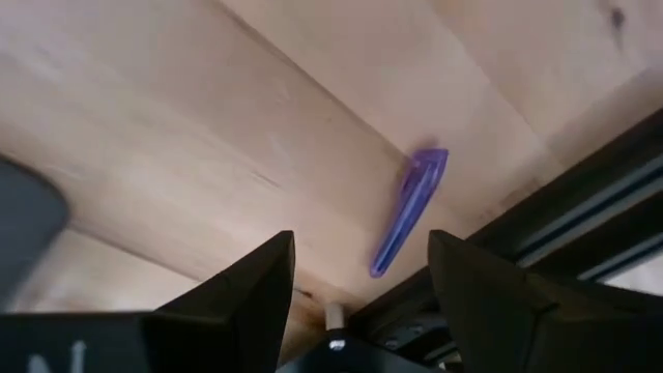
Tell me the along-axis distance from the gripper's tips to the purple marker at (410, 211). 0.061 metres.
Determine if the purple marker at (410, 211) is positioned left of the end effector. No.
